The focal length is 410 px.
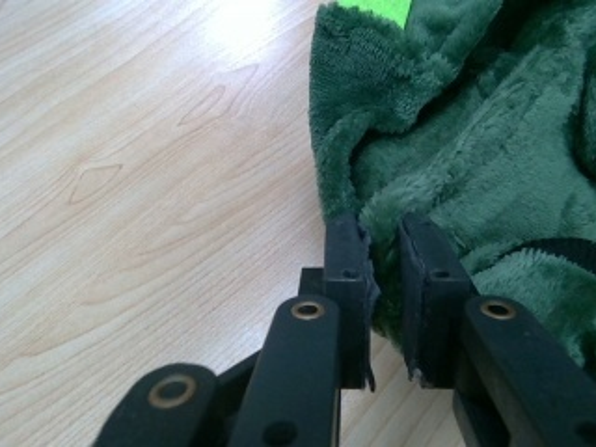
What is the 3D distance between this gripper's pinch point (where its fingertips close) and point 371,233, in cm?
1.9

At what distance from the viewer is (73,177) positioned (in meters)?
0.221

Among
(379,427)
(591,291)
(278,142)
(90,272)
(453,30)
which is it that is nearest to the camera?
(591,291)

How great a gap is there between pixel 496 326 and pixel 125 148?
0.214m

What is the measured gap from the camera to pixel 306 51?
0.833ft

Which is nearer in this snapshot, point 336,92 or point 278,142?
point 336,92

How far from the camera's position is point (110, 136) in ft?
0.761

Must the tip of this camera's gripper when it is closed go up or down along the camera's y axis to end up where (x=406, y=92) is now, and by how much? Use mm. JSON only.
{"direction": "up", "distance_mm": 45}

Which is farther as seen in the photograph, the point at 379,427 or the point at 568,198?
the point at 379,427

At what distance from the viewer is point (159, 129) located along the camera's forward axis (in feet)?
0.761

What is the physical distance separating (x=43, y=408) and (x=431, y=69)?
192mm

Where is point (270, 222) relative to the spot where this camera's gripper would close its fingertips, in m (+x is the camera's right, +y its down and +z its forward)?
(-0.033, -0.008, 0.088)

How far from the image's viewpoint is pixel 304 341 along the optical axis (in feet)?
0.211

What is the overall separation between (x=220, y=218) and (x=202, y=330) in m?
0.054

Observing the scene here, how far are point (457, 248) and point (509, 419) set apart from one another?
47 mm

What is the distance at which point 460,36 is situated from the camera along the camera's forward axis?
11.1cm

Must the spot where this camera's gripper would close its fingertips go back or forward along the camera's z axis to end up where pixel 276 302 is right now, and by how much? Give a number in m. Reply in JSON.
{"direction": "forward", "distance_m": 0.070}

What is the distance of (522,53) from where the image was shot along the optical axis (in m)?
0.127

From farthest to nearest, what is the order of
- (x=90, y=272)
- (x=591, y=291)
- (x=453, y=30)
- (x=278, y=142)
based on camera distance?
(x=278, y=142) > (x=90, y=272) > (x=453, y=30) > (x=591, y=291)

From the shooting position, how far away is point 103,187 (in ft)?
0.713

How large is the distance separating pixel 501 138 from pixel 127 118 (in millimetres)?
205

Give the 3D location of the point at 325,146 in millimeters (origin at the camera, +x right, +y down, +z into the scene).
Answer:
(7, -20, 104)

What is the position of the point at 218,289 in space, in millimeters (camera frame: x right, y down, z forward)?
(-35, 30, 187)

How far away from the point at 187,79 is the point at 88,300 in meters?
0.137

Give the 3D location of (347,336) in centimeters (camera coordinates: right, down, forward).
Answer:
(1.0, 2.2, 7.9)

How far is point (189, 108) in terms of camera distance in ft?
0.779

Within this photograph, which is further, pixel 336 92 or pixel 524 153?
pixel 336 92
